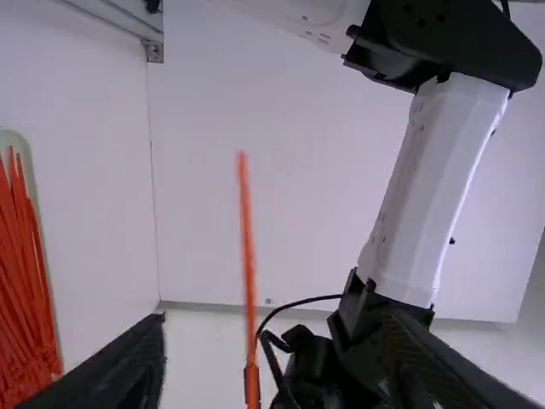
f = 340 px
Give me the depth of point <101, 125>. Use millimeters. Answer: 576 mm
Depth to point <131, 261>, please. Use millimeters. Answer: 733 mm
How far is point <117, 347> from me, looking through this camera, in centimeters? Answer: 7.2 cm
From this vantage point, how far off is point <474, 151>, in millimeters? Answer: 246 mm
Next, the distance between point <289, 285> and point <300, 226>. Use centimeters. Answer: 17.6 cm
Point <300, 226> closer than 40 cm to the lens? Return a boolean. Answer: false
